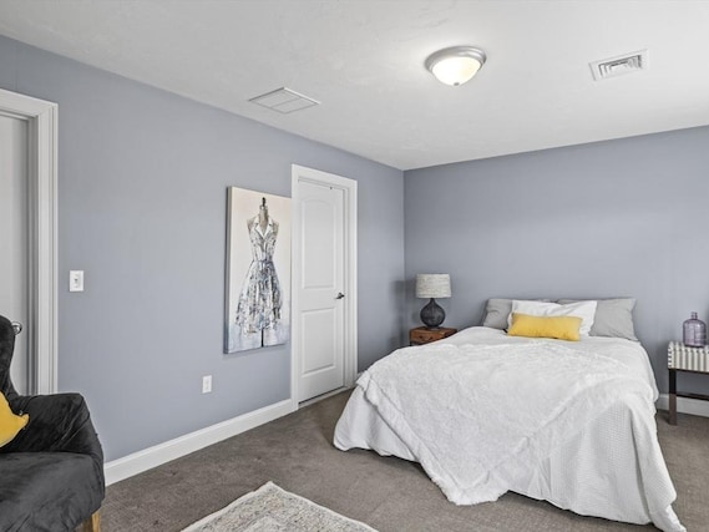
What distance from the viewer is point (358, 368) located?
15.2ft

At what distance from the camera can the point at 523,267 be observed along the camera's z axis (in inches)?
177

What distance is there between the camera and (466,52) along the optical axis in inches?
90.1

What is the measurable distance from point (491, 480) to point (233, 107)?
2.88 m

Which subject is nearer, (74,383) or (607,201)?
(74,383)

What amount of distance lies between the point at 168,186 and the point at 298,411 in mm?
2080

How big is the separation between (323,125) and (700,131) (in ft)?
10.1

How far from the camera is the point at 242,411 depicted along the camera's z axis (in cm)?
341

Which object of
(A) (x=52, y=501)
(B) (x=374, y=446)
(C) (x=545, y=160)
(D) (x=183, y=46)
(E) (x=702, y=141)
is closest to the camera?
(A) (x=52, y=501)

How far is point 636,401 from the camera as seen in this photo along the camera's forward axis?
2.14 metres

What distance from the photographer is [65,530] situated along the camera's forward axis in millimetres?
1627

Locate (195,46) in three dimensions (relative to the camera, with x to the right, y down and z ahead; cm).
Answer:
(-81, -112, 233)

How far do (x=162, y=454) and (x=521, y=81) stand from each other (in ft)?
10.4

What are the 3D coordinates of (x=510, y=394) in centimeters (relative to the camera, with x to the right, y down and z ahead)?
(84, 69, 242)

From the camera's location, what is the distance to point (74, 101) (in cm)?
250

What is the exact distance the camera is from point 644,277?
12.6ft

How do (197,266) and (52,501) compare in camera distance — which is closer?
(52,501)

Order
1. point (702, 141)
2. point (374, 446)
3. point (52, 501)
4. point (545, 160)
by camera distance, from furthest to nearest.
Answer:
point (545, 160)
point (702, 141)
point (374, 446)
point (52, 501)

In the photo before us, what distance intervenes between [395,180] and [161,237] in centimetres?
294

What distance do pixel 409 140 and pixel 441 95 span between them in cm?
105

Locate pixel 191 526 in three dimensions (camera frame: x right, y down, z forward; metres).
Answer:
(-0.76, 1.22, 2.15)

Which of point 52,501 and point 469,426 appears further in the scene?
point 469,426

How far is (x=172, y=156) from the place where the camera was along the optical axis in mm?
2961
